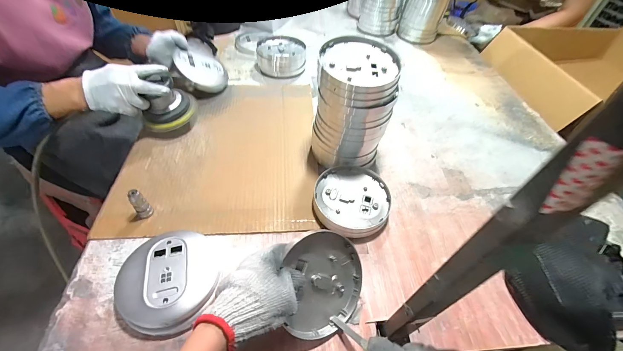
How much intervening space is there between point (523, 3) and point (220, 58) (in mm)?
1095

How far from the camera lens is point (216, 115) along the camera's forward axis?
64.9 centimetres

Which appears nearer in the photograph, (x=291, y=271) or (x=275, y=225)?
(x=291, y=271)

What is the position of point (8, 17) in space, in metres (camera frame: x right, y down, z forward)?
(-0.493, -0.257, 0.463)

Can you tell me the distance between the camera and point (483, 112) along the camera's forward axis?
0.725 meters

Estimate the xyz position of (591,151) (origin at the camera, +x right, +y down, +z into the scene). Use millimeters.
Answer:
(126, -11, 128)

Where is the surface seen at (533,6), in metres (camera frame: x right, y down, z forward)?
(0.798, -0.608, 1.024)

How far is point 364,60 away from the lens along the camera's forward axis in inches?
18.98

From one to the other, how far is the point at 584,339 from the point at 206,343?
473mm

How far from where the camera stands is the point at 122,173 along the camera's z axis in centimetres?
52.6

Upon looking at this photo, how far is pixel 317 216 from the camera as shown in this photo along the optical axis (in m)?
0.499

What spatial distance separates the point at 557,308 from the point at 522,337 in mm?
61

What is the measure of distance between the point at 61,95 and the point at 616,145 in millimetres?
686

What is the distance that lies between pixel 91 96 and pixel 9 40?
0.147 metres

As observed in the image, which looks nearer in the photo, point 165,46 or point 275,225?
point 275,225

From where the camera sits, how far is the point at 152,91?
0.526 m

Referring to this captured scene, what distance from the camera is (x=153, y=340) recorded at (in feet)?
1.195

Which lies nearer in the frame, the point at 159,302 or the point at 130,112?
the point at 159,302

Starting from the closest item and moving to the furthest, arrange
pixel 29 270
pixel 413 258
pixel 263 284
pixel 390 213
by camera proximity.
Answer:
pixel 263 284, pixel 413 258, pixel 390 213, pixel 29 270

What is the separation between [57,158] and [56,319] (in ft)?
1.197

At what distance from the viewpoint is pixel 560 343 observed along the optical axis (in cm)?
38.5

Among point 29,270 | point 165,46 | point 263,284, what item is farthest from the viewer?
point 29,270

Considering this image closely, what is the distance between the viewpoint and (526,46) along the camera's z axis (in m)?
0.850
